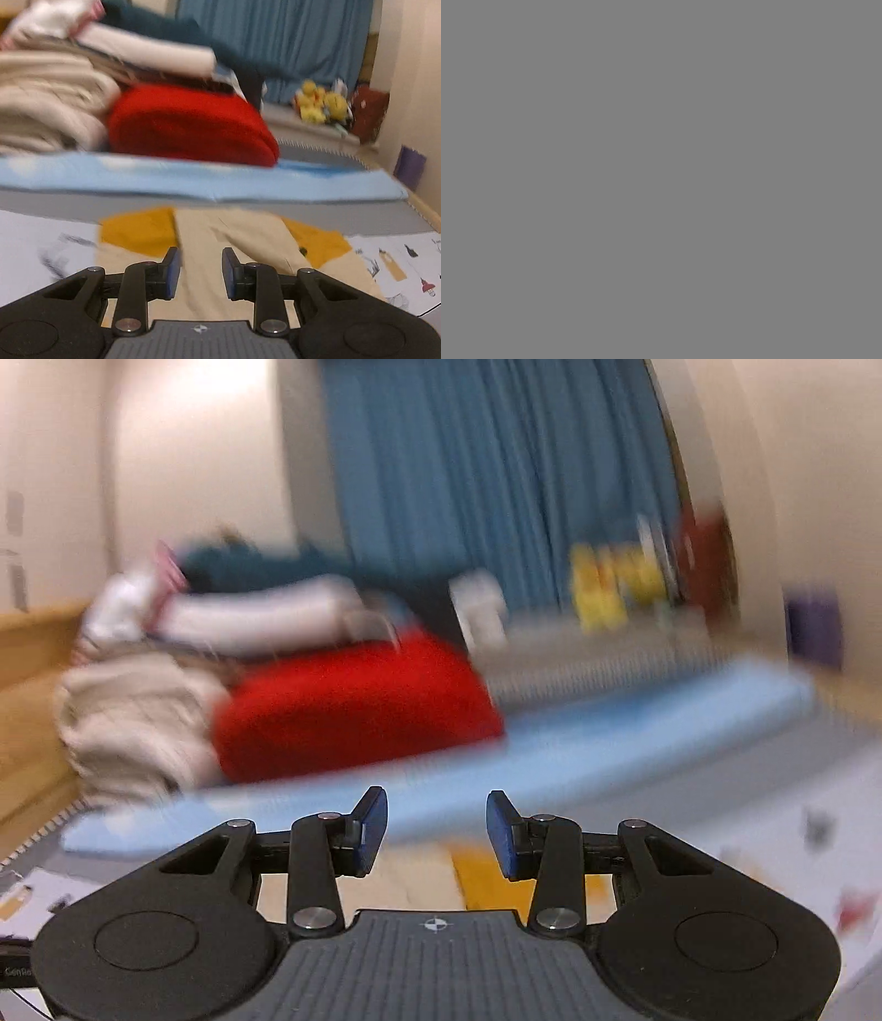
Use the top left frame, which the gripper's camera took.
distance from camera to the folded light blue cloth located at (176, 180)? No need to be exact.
0.69 m

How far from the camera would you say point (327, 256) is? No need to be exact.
0.49 m

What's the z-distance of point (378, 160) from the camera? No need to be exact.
1.42 m

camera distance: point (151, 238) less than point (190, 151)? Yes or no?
yes

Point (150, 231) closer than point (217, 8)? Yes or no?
yes

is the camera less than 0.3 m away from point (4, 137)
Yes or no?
no

